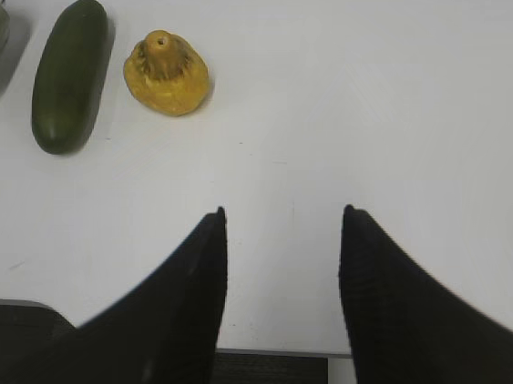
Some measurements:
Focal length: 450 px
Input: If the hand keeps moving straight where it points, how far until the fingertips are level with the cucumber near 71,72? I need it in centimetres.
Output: around 29.2 centimetres
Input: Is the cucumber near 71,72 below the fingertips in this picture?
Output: no
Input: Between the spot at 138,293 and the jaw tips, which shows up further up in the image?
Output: the jaw tips
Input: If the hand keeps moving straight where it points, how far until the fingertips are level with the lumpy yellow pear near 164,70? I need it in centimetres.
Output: around 26.3 centimetres
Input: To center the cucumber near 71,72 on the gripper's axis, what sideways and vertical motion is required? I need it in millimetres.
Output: 181 millimetres left, 29 millimetres down
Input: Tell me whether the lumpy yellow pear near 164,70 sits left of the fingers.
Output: yes
